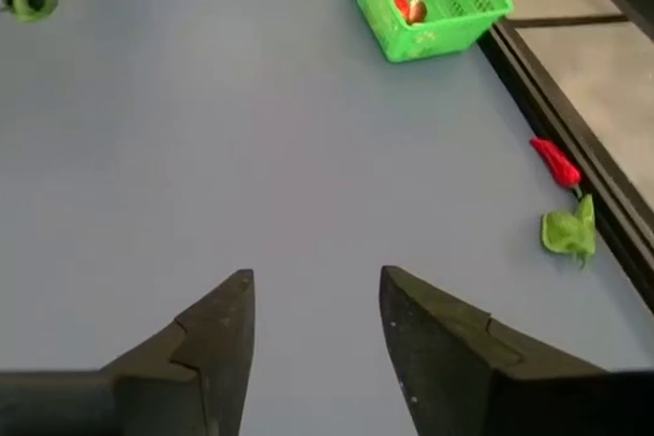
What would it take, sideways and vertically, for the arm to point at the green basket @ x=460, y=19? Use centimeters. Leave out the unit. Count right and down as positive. (15.7, -10.0)
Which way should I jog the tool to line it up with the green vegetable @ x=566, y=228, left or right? right
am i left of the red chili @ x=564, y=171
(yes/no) yes
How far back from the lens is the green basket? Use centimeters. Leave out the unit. 36.0
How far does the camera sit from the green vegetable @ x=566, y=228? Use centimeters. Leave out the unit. 30.1
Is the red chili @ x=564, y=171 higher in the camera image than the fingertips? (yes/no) yes
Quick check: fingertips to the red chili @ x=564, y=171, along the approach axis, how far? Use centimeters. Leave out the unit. 23.6
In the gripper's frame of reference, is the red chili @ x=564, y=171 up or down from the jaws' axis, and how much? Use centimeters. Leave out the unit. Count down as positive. 2.3
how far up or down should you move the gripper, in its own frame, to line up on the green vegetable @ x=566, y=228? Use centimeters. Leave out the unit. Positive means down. 5.5
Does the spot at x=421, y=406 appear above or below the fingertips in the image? below
